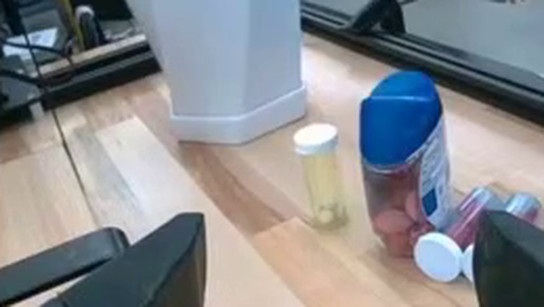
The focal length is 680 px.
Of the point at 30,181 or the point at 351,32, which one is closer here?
the point at 30,181

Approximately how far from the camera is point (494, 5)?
3079 mm

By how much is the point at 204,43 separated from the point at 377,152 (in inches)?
8.52

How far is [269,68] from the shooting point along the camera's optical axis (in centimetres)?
56.7

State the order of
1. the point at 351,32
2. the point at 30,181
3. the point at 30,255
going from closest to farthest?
the point at 30,255 → the point at 30,181 → the point at 351,32

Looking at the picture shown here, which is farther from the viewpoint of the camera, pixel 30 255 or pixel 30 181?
pixel 30 181

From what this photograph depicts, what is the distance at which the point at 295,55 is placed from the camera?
22.92 inches

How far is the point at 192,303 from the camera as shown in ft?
0.31

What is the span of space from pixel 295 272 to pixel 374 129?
95 millimetres

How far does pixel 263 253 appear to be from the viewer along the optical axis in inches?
16.38

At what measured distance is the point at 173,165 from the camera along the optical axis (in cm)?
54.7

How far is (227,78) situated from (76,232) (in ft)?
0.55

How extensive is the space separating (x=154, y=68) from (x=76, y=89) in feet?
0.31

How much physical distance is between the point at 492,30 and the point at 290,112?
2.43m

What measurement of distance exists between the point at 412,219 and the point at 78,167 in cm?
31.8

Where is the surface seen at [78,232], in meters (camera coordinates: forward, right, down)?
(0.481, -0.136, 0.055)

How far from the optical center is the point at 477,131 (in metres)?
0.49

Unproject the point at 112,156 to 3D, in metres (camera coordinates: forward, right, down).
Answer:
(0.582, -0.137, 0.002)

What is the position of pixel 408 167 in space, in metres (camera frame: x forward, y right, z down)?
(0.364, 0.073, 0.007)

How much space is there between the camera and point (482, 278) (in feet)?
0.34

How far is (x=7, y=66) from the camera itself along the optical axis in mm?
771

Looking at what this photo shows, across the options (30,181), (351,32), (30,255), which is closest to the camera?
(30,255)
